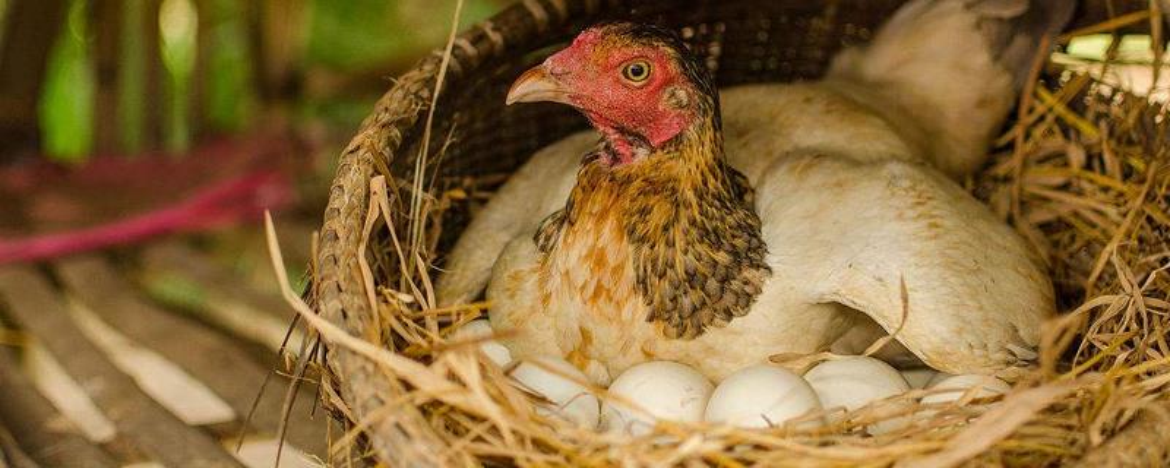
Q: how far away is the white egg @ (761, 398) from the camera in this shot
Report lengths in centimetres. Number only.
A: 78.4
